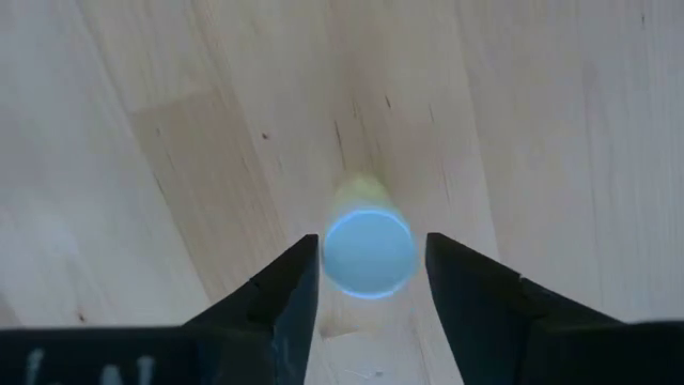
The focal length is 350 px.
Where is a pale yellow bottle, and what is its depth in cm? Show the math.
Position in the image: (369, 242)
Opposite edges: (324, 266), (401, 216)
Size in pixels = √((401 - 324)² + (266 - 216)²) = 92 px
Real size ≈ 2.7 cm
Distance from the camera = focal length × real size / size in pixels = 350 × 2.7 / 92 = 10.3 cm
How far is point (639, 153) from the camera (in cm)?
15.2
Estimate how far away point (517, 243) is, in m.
0.164
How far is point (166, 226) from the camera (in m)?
0.163
